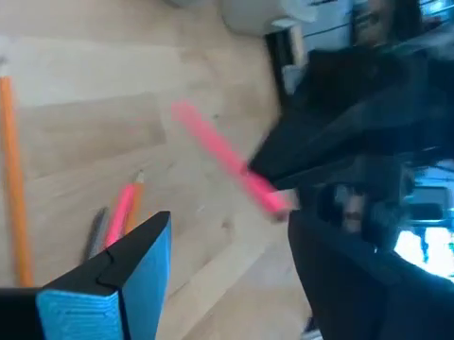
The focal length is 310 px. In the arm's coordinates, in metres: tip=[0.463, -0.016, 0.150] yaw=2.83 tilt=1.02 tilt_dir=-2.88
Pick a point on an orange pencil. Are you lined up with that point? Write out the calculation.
Orange pencil: pixel (8, 135)
Where the gripper would land if lowered vertically: (33, 220)
Offset right in the picture ≈ -0.019 m
Offset up in the picture ≈ 0.054 m
Picture right, in the arm's axes = (cos(yaw), sin(yaw)) = (cos(2.83), sin(2.83)) = (-0.952, 0.307)
Picture up, in the arm's axes = (-sin(yaw), cos(yaw)) = (-0.307, -0.952)
Move = offset right * picture right + offset up * picture up = -0.019 * (-0.952, 0.307) + 0.054 * (-0.307, -0.952) = (0.002, -0.057) m
Goal = tip + move = (0.463, -0.016) + (0.002, -0.057) = (0.465, -0.073) m
Distance to move = sqrt(0.002^2 + (-0.057)^2) = 0.057 m
Lined up (within 0.02 m)? 0.057 >= 0.02, so no
